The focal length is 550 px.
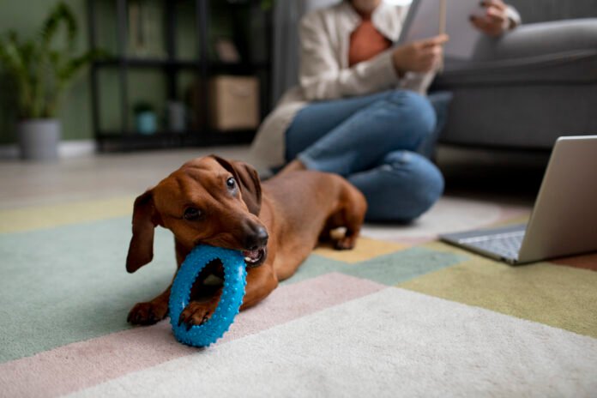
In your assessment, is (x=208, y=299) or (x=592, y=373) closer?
(x=592, y=373)

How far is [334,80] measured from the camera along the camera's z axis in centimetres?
230

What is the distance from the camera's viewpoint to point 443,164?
364cm

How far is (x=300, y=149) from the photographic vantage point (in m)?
2.27

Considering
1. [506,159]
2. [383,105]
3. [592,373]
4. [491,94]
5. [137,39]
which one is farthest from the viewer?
[137,39]

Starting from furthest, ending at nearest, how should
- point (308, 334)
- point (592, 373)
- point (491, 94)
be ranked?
1. point (491, 94)
2. point (308, 334)
3. point (592, 373)

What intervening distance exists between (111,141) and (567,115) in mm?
3637

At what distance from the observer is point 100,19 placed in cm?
450

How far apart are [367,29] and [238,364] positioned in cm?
197

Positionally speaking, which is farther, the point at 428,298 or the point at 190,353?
the point at 428,298

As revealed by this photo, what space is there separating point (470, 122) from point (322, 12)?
839mm

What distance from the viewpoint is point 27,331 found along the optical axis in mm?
997

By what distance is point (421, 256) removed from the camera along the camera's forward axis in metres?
1.49

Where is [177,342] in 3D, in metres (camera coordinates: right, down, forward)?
(-0.21, 0.25, 0.95)

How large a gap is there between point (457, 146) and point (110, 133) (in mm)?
2966

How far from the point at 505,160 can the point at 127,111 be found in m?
2.97

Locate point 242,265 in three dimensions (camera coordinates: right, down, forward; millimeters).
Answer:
(-99, 117, 966)

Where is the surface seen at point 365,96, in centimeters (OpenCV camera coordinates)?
(26, -40, 215)

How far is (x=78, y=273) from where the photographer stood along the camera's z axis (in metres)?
1.35

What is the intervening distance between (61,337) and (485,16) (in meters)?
1.96

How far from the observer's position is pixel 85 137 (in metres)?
4.55

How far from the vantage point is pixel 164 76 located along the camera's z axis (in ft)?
16.4

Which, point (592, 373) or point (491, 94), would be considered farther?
point (491, 94)
